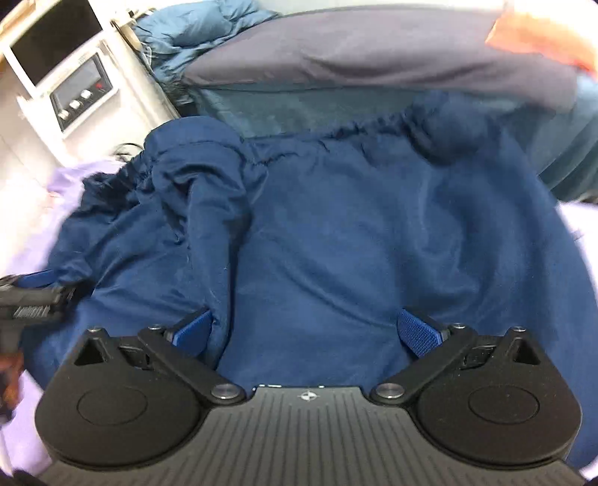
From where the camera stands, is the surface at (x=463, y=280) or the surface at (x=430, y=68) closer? The surface at (x=463, y=280).
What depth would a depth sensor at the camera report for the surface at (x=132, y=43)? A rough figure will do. 54 cm.
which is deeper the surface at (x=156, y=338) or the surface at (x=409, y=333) The surface at (x=409, y=333).
